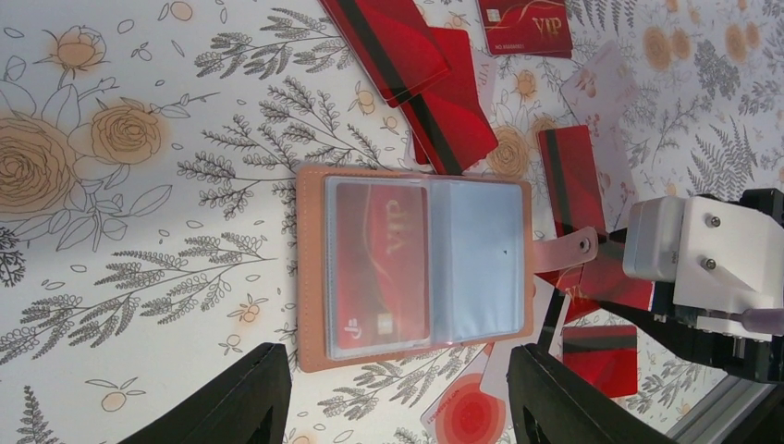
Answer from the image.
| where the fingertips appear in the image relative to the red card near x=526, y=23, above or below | below |
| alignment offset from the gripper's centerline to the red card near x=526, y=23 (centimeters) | 9.1 right; 7.9 up |
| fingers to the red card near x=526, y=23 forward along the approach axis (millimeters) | 251 |
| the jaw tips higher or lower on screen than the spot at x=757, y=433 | higher |
